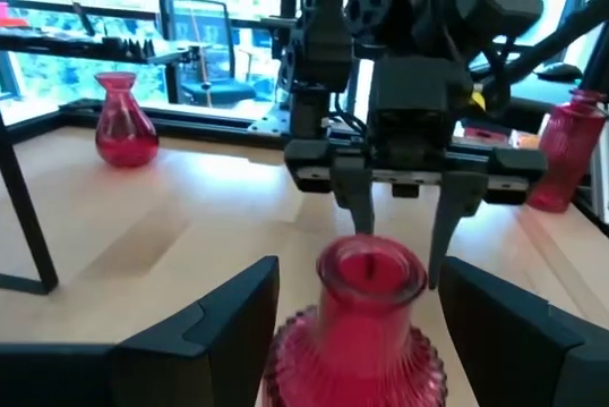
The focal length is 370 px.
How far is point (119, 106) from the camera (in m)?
0.409
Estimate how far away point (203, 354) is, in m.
0.056
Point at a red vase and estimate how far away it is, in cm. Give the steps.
Pixel: (128, 141)
Edge pixels: (126, 73), (126, 166)
Size in the image = 166 - 73 = 93 px
Actual size: about 10.4 cm
Depth = focal length * actual size / size in the image = 370 * 10.4 / 93 = 41.4 cm
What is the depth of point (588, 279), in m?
0.314
